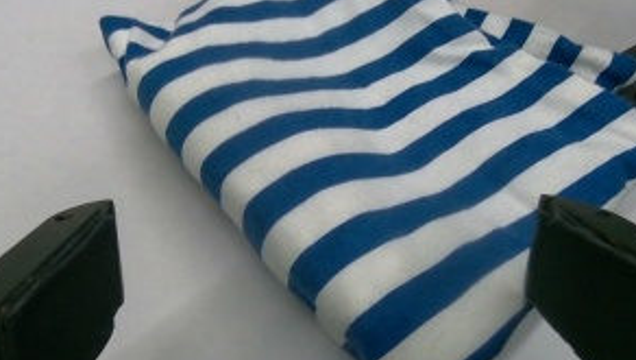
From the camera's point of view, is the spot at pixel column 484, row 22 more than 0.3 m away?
No
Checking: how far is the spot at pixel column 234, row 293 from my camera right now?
About 0.130 m
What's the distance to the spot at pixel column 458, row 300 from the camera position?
About 0.112 m
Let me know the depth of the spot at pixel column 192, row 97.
About 0.140 m
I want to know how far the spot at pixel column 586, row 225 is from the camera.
About 0.082 m
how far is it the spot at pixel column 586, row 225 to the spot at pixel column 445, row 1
About 0.117 m
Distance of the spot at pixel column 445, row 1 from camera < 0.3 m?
Yes
